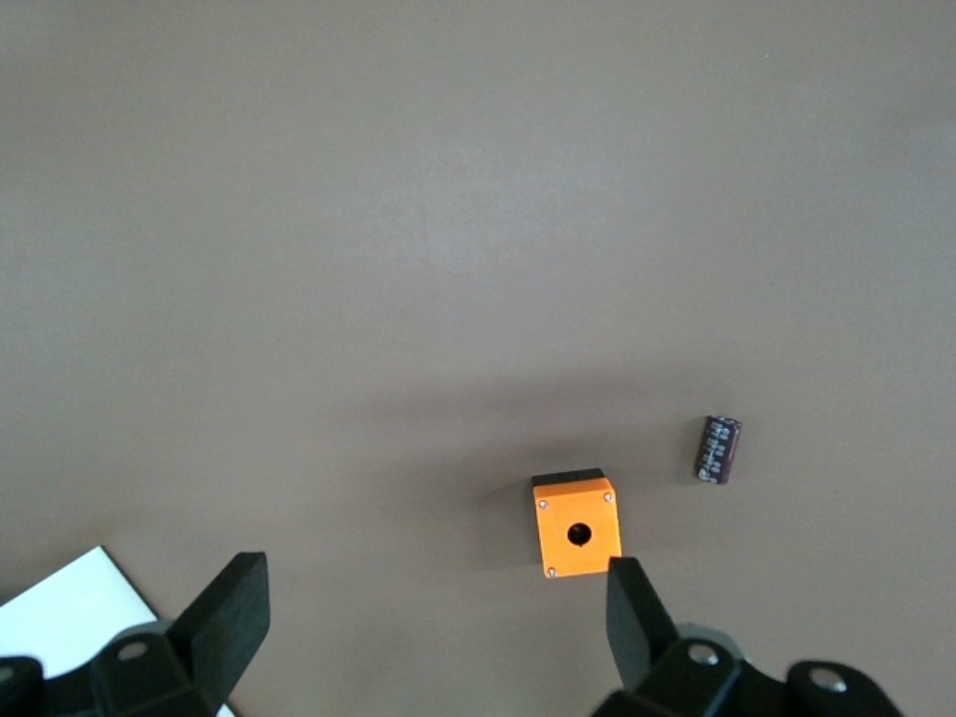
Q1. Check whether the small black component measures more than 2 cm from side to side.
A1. yes

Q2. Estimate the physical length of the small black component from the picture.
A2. around 6.5 cm

